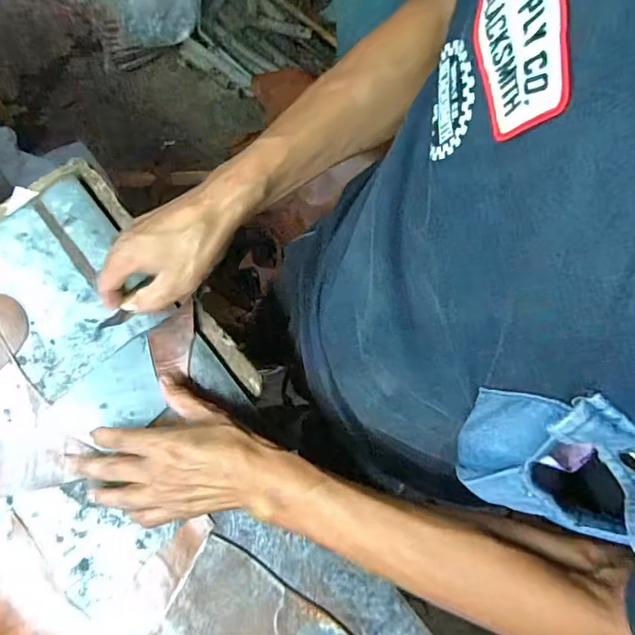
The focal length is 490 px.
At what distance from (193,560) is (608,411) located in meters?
0.356

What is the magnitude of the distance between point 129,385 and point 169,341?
5.5cm

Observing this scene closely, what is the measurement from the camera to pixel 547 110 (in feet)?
0.667

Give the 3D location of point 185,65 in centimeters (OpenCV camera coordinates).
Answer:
(-45.6, -85.7, 161.7)

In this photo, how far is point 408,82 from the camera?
1.212 feet

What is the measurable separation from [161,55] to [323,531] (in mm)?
1646

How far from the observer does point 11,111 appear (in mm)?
1377

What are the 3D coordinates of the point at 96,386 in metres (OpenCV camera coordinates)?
(-0.210, 0.065, 0.445)

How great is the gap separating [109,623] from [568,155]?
0.464 meters

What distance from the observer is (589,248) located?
201 millimetres

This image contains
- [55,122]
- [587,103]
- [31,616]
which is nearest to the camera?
[587,103]

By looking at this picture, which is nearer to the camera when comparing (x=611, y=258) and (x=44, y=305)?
(x=611, y=258)

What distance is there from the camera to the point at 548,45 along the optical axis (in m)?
0.198

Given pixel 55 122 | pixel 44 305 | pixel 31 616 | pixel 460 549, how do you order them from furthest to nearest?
pixel 55 122 → pixel 44 305 → pixel 31 616 → pixel 460 549

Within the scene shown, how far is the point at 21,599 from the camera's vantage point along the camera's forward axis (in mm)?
397

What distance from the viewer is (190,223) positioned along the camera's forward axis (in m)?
0.349

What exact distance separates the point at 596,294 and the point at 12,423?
46.4 centimetres

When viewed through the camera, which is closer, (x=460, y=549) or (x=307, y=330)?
(x=460, y=549)

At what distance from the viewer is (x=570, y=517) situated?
0.223 metres

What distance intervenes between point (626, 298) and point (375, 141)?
251mm

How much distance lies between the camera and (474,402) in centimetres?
29.4

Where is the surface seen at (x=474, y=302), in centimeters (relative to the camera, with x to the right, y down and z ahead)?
(8.3, -0.8, 27.6)

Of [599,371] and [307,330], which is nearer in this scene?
[599,371]
